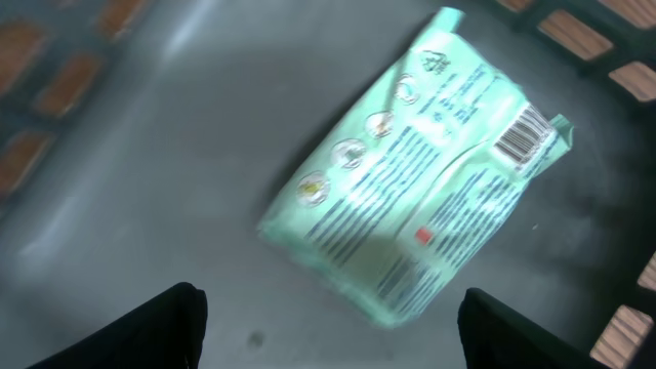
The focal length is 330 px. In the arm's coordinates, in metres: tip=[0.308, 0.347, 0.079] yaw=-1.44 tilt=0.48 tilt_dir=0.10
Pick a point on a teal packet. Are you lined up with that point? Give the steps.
Teal packet: pixel (400, 196)
Going straight down, the gripper lands at: (325, 276)
Error right in the image ≈ 0.028 m
Error up in the image ≈ 0.032 m
Image right, in the arm's axes = (cos(yaw), sin(yaw)) = (cos(-1.44), sin(-1.44)) = (0.130, -0.991)
Image up, in the arm's axes = (-sin(yaw), cos(yaw)) = (0.991, 0.130)
Move = error right × image right + error up × image up = 0.028 × (0.130, -0.991) + 0.032 × (0.991, 0.130) = (0.035, -0.024) m
Goal = tip + move = (0.308, 0.347) + (0.035, -0.024) = (0.343, 0.323) m
Distance to move = √(0.035² + (-0.024)²) = 0.042 m
Lined up (within 0.02 m)? 0.042 ≥ 0.02, so no
